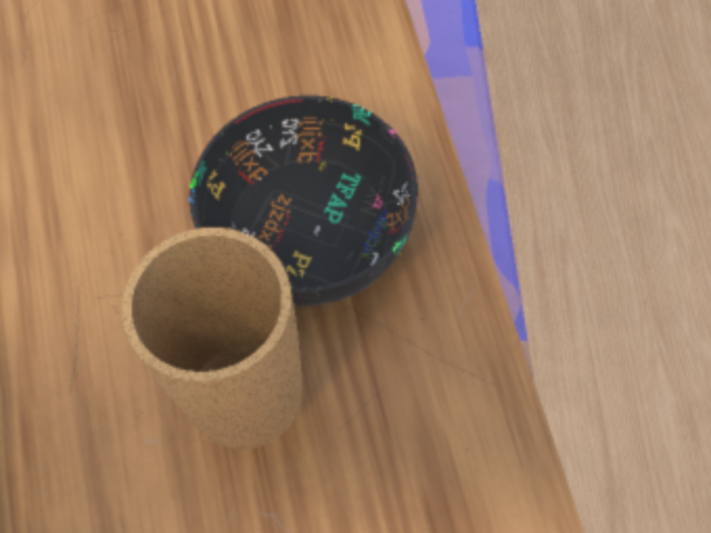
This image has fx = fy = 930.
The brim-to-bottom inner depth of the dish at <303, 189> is 2.5 cm.
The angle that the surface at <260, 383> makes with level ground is 89°.
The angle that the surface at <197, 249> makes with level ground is 89°.
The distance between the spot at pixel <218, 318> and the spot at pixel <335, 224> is 6.0 cm.
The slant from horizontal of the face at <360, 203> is 0°.
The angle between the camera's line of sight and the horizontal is 62°.
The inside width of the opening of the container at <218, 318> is 3.9 cm.
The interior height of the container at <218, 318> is 6.8 cm.
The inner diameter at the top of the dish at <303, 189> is 7.1 cm.
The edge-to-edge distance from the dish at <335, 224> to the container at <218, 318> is 0.6 cm.
